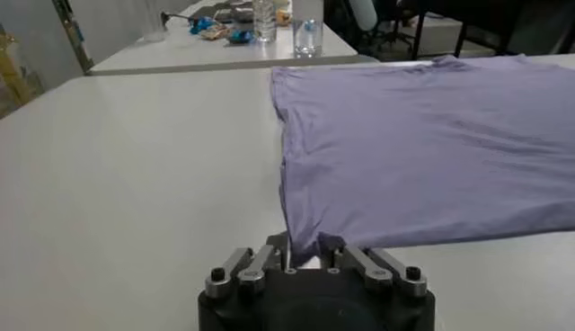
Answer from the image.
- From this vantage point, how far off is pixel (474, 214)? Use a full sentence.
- In this image, the depth of pixel (474, 214) is roughly 24.4 centimeters.
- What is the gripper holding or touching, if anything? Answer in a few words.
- a corner of the purple cloth
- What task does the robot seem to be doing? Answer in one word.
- folding
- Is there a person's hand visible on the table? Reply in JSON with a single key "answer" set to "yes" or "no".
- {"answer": "no"}
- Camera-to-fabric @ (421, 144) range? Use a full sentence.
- As far as I can tell, the fabric @ (421, 144) is 33.3 centimeters from the camera.
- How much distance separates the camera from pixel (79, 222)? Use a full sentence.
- Pixel (79, 222) appears at a camera distance of 25.2 centimeters.
